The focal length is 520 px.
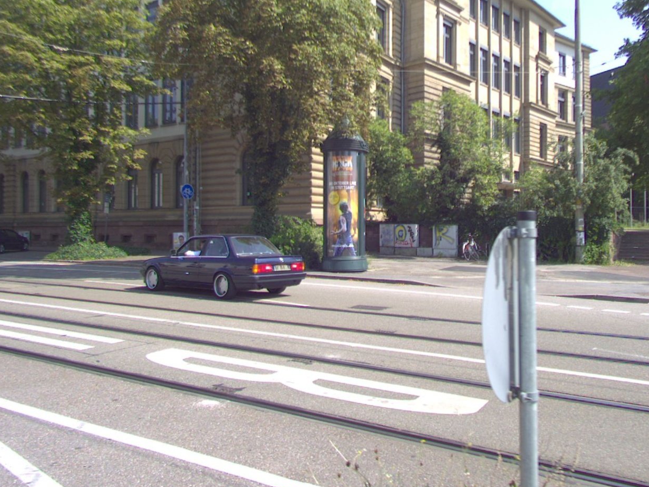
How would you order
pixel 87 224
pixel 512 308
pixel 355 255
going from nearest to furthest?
1. pixel 512 308
2. pixel 355 255
3. pixel 87 224

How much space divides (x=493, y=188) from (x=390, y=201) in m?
5.24

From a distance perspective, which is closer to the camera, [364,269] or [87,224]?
[364,269]

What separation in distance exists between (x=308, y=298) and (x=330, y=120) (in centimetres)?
1028

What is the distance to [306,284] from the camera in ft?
35.0

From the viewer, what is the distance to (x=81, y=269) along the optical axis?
71.9ft

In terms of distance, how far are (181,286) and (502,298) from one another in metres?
7.08

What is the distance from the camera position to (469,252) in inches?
875

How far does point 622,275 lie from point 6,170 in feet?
138

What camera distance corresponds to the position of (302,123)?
17886 mm

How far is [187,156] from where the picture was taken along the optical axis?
1196 inches

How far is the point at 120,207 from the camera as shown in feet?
111

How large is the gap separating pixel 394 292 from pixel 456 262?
10242 mm

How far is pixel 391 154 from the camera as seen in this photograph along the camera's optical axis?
27.3 metres

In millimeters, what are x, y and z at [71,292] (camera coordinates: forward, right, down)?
(13158, -5974, 1099)

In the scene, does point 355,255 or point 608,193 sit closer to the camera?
point 355,255

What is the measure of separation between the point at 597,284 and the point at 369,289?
653cm

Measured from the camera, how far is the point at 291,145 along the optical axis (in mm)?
18957

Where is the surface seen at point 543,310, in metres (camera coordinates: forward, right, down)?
(9.35, 4.04, 1.20)

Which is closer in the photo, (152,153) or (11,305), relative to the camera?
(11,305)

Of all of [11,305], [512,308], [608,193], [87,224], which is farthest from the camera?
[87,224]

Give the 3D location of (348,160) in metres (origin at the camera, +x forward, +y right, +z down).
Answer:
(17.37, 0.83, -2.70)

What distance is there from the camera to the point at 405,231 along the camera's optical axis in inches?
985
